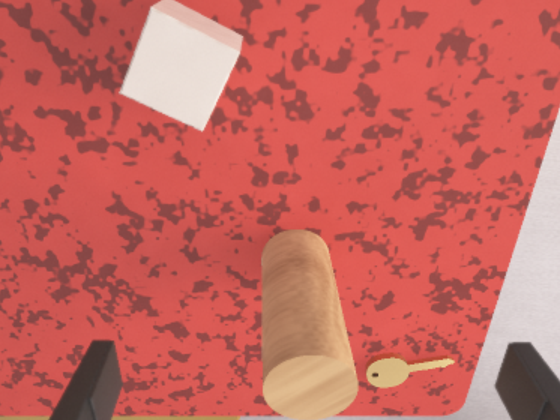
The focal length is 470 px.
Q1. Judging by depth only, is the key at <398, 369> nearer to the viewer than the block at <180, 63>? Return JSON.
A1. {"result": false}

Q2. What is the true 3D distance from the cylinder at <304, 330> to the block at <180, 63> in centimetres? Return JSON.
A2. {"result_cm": 10.0}

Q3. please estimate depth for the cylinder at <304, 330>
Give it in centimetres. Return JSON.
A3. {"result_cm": 16.5}

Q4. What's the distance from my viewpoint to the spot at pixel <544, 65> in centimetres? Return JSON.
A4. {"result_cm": 18.6}

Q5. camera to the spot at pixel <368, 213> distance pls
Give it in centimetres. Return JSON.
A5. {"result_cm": 21.8}

